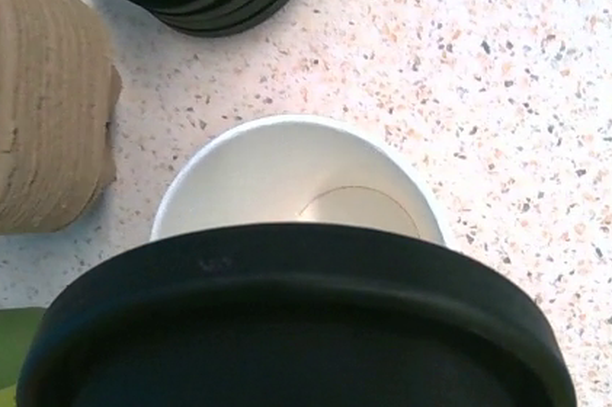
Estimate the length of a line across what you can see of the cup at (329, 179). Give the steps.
Actual size ≈ 6.7 cm
Endpoints: (178, 176), (422, 182)
Size in pixels = √((422 − 178)² + (182 − 176)²) = 244 px
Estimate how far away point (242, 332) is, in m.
0.07
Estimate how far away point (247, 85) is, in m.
0.26
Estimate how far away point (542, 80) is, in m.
0.23
